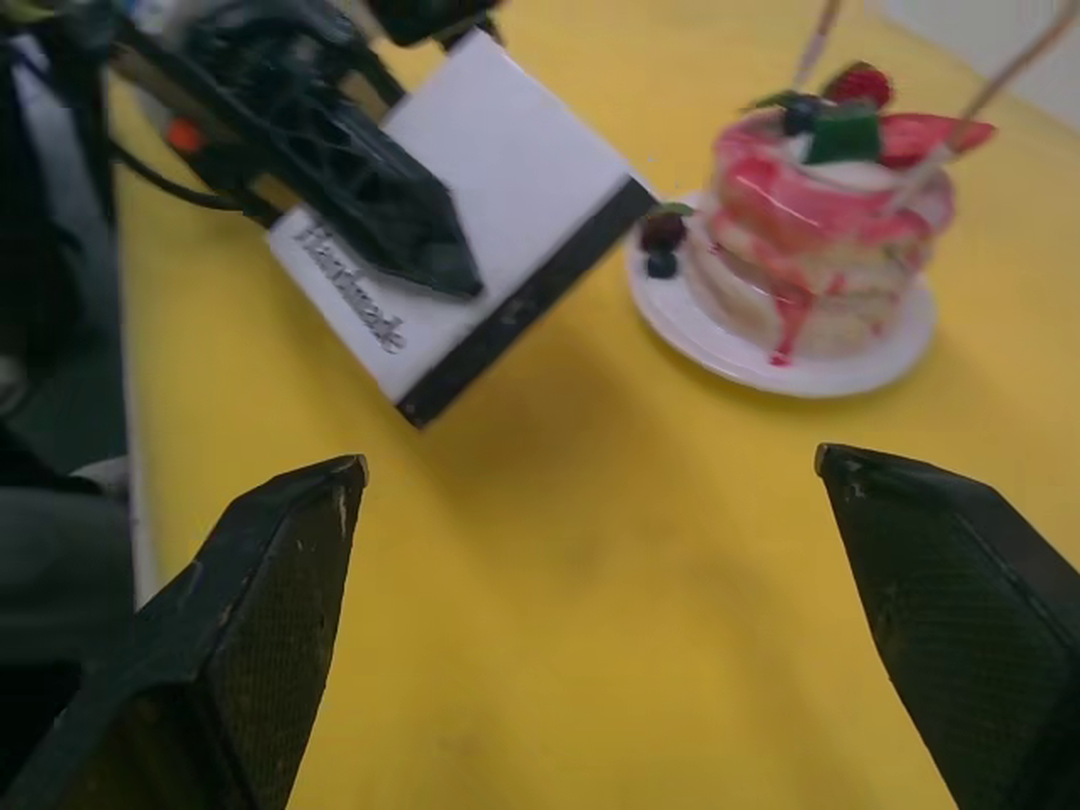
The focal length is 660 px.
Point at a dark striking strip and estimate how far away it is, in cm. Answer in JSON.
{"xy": [466, 361], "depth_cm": 16.2}
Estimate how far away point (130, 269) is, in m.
0.257
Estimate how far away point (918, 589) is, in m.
0.078
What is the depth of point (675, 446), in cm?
22.0
